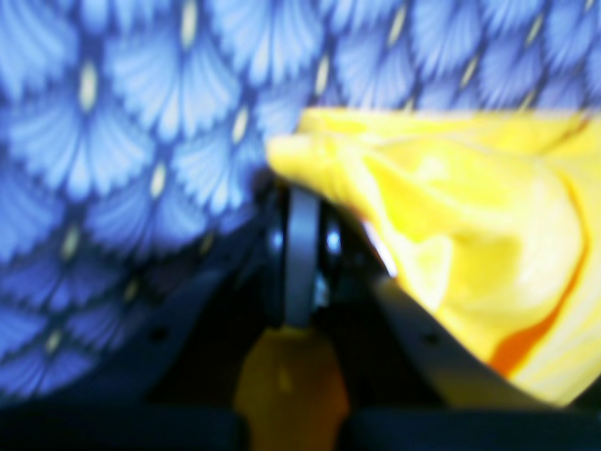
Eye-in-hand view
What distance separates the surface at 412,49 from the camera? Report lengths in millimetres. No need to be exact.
115
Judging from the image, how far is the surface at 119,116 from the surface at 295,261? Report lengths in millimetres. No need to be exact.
61
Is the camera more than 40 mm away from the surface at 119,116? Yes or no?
Yes
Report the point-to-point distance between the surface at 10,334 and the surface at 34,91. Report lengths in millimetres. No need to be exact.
75
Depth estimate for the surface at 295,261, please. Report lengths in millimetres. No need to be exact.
100
